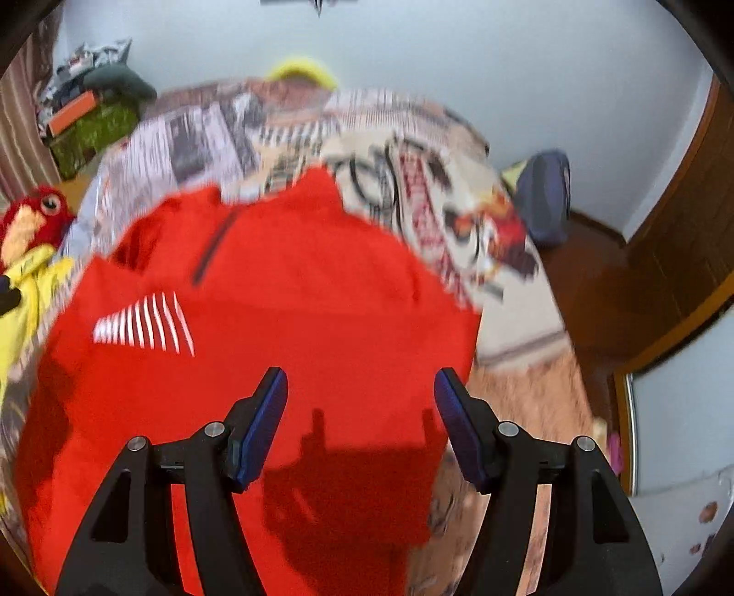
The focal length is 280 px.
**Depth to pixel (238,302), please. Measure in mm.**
207 mm

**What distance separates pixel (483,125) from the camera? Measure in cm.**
101.9 cm

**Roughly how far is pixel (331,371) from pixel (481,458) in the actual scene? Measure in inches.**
5.5 in

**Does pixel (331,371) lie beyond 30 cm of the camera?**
no

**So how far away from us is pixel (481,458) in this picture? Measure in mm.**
64 mm

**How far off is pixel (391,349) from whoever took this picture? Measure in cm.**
20.8 cm

